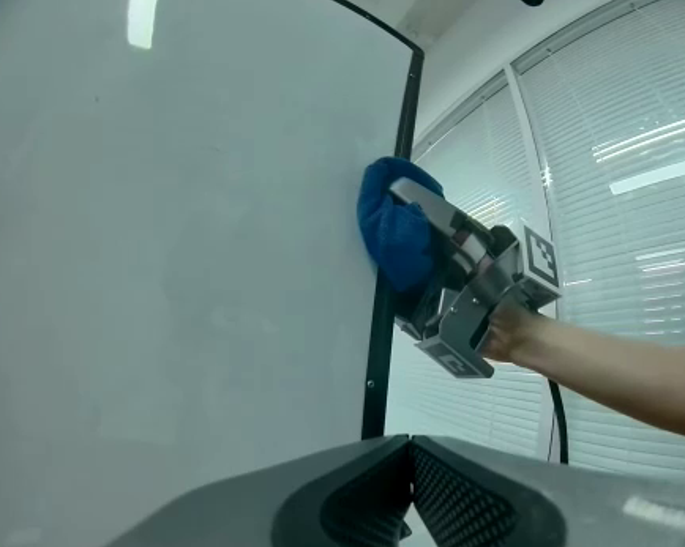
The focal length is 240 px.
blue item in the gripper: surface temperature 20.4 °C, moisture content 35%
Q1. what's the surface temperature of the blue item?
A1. 20.4 °C

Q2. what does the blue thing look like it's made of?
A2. soft fabric

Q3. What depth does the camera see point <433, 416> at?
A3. Approximately 68.4 cm.

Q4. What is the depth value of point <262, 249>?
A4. About 18.2 cm from the camera.

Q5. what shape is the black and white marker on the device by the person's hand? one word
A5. square

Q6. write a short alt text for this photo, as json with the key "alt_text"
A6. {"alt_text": "a person's arm using a hand-held gripper to press a blue cloth against the edge of a large white panel, with window blinds behind"}

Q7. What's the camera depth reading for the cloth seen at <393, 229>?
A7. The camera is 18.8 cm from the cloth seen at <393, 229>.

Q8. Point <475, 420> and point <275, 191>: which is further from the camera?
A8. Point <475, 420>.

